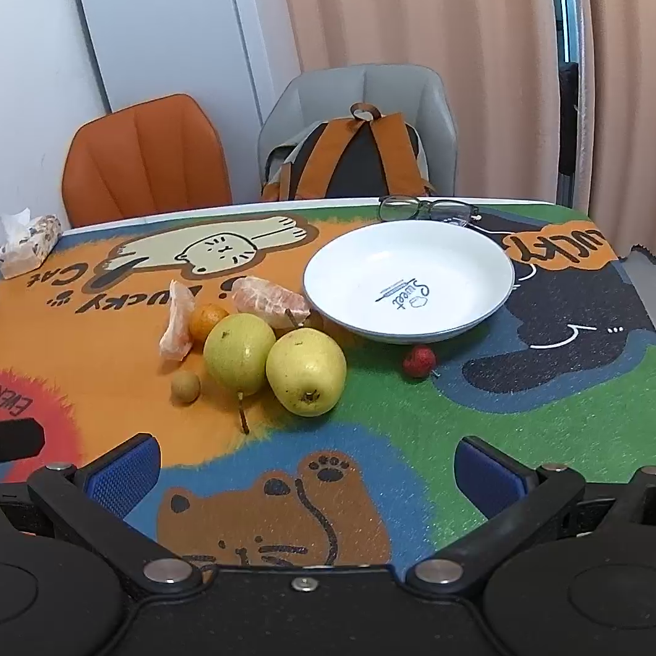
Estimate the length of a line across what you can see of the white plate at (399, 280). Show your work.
Real span ≈ 20.2 cm
Edge pixels: (303, 281), (513, 281)
Span in pixels = 513 − 303 = 210 px
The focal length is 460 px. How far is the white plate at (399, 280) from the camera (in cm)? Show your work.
Distance = focal length × real span / span in pixels = 460 × 20.2 / 210 = 44.2 cm
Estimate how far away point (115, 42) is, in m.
1.106
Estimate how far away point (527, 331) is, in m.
0.394
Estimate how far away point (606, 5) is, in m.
1.034
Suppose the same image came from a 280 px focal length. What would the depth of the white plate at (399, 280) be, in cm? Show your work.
Distance = focal length × real span / span in pixels = 280 × 20.2 / 210 = 26.9 cm
